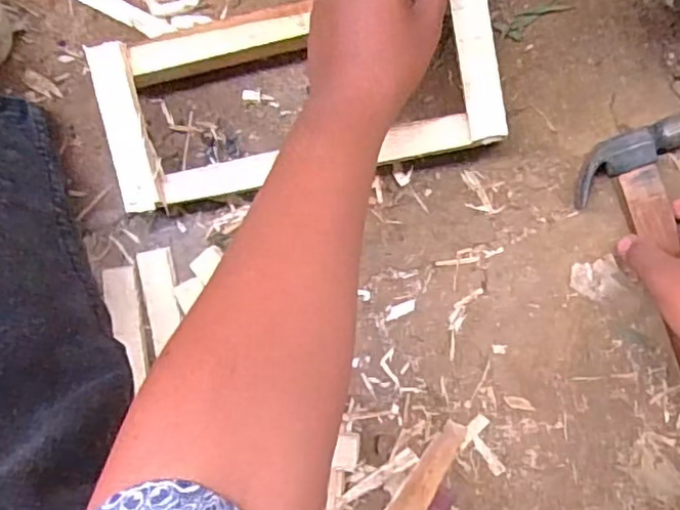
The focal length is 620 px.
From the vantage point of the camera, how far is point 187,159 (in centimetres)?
52.0

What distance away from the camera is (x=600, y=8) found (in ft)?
1.532

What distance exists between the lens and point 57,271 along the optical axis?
40.6 centimetres

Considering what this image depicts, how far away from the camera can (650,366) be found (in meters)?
0.477

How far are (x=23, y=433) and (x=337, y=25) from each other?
0.259 m

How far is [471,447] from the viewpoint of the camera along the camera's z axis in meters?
0.499

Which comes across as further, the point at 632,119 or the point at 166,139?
the point at 166,139

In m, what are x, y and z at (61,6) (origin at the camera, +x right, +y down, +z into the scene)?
(-0.234, -0.210, 0.531)

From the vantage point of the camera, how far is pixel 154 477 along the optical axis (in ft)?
0.739

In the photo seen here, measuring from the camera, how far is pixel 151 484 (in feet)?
0.730

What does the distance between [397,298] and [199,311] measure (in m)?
0.254

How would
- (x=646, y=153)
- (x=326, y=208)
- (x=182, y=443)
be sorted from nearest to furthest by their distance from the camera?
(x=182, y=443)
(x=326, y=208)
(x=646, y=153)

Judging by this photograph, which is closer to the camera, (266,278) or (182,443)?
(182,443)

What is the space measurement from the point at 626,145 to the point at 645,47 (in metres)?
0.083

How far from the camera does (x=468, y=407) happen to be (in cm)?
49.8

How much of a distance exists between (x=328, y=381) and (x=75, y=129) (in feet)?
1.219

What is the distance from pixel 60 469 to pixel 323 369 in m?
0.117

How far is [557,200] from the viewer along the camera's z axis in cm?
48.3

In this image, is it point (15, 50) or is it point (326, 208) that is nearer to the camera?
point (326, 208)

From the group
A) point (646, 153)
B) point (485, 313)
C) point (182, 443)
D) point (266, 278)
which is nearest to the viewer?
point (182, 443)

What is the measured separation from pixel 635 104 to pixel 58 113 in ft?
1.535

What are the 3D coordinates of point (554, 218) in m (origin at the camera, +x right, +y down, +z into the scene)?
(0.169, -0.029, 0.484)

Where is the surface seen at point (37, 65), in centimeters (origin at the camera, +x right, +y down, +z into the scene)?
(-25.6, -16.1, 53.5)
